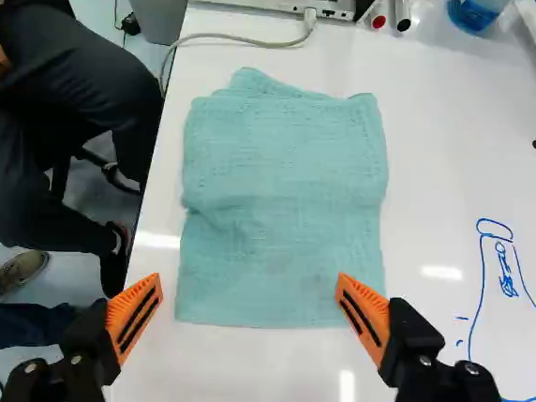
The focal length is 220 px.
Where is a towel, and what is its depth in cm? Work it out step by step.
Location: (283, 183)
Edge pixels: (181, 194), (382, 204)
Size in the image = √((382 − 181)² + (204 − 194)²) = 201 px
Physical size ≈ 17.9 cm
Depth = focal length × physical size / size in the image = 220 × 17.9 / 201 = 19.6 cm
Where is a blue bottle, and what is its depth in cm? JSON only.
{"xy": [475, 9], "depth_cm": 28.7}
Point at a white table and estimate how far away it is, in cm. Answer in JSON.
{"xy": [461, 174], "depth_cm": 23.9}
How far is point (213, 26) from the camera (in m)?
0.275
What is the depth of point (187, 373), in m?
0.170
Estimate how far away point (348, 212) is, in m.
0.198
